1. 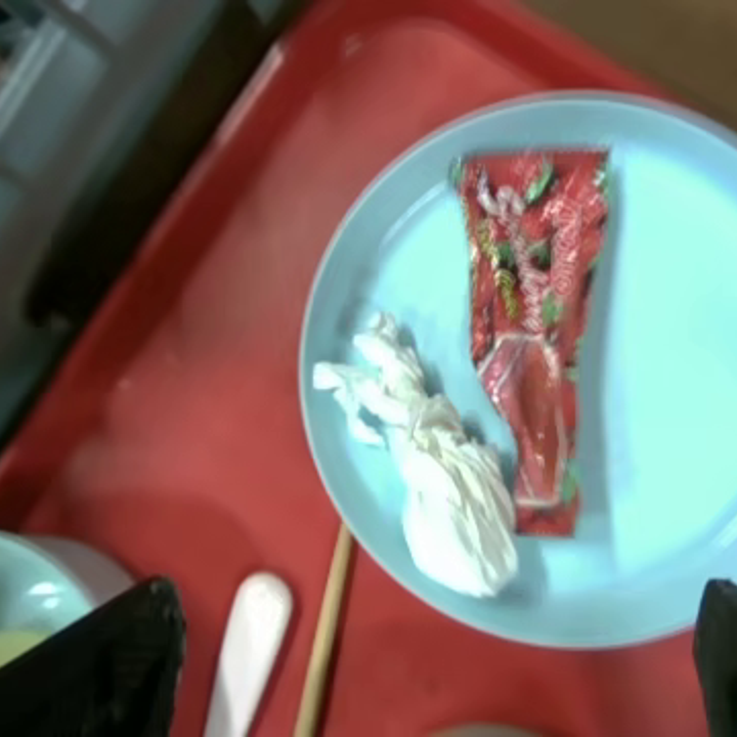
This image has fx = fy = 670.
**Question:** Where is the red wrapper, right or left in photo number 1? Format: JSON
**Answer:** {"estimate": "right"}

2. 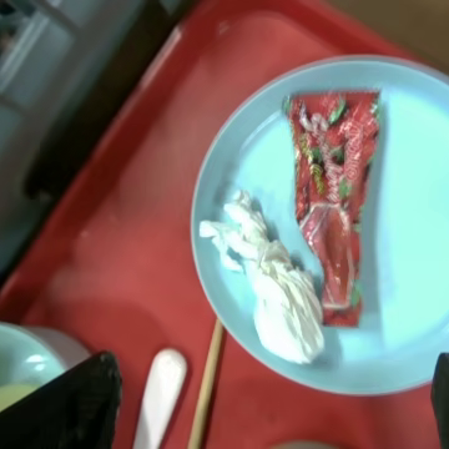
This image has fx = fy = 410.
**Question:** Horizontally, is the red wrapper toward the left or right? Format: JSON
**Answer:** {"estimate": "right"}

